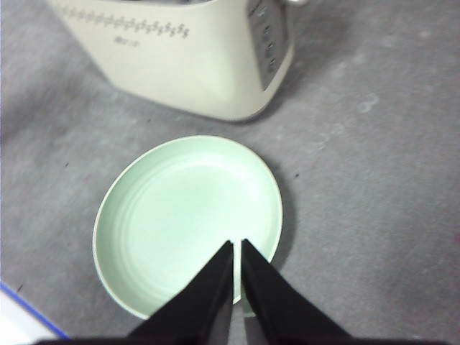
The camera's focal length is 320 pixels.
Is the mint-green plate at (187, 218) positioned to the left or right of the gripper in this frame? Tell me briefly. Left, I think.
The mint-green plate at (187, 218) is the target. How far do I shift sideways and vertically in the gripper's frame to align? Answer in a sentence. Move the gripper 0.053 m left and 0.104 m down.
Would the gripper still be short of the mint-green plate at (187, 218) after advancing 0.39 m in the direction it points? No.
